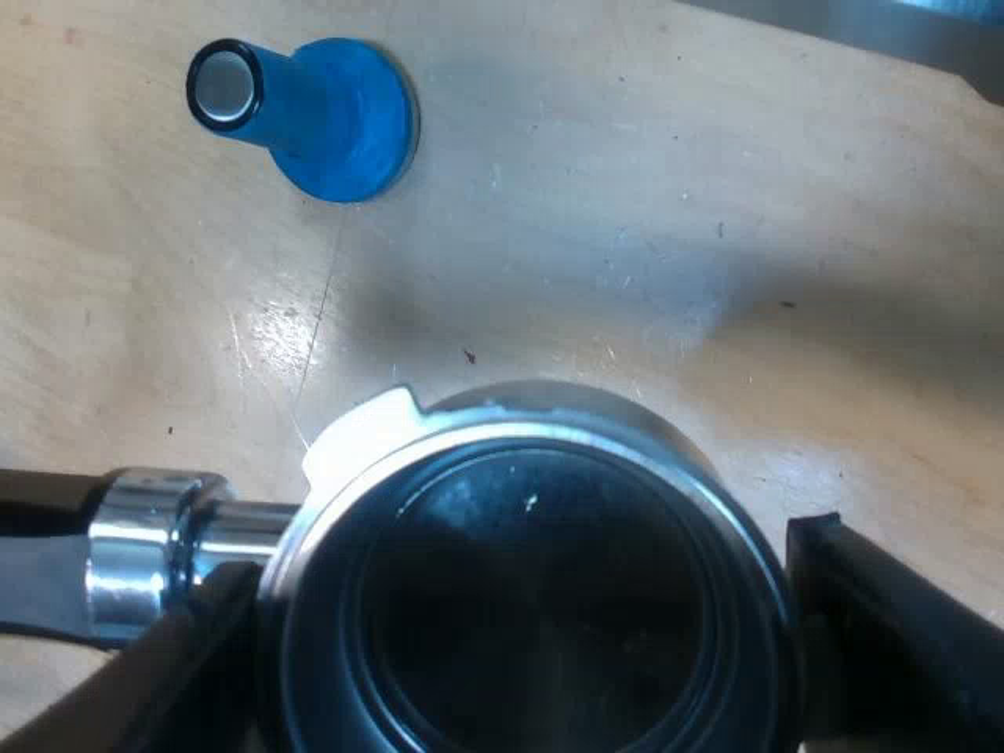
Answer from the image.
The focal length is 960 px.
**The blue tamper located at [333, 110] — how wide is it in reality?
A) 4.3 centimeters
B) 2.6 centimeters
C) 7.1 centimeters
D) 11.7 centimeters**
A) 4.3 centimeters

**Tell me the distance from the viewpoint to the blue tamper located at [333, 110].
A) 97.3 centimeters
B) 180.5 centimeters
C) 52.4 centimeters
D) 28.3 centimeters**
D) 28.3 centimeters

